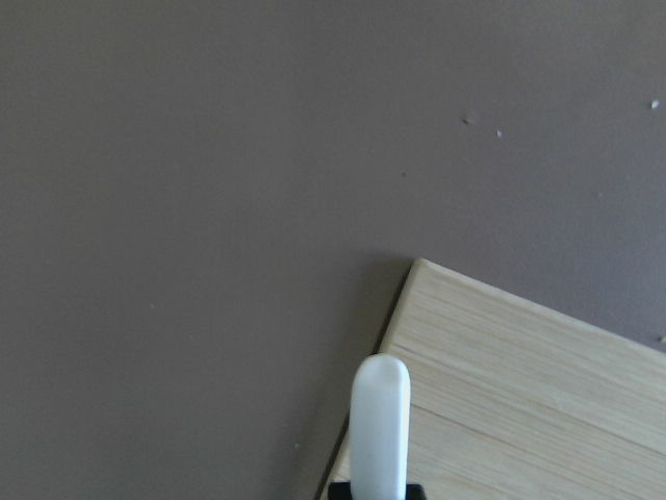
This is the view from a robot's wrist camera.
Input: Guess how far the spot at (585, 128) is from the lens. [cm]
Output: 23 centimeters or so.
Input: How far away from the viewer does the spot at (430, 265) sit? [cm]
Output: The camera is 22 centimeters from the spot at (430, 265).
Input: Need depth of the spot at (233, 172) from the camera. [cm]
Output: Close to 24 centimeters.
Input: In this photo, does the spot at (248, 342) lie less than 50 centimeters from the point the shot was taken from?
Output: Yes.
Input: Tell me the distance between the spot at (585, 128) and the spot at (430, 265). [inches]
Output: Best guess: 4 inches.
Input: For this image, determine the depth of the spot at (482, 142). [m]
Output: That's 0.23 meters.
